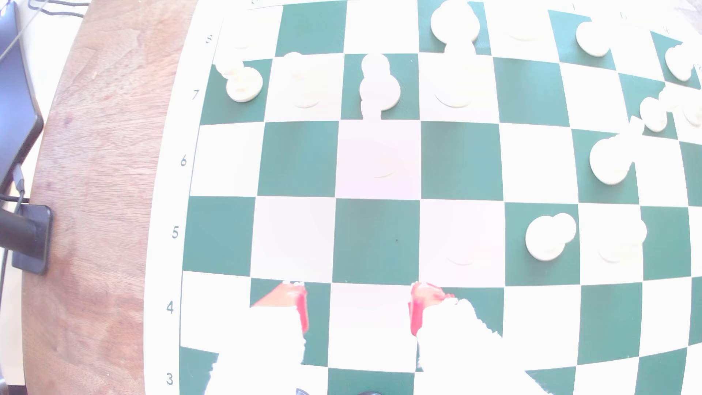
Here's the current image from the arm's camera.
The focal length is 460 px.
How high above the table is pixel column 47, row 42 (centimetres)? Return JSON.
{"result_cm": 0.0}
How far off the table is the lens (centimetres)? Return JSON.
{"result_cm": 19.1}
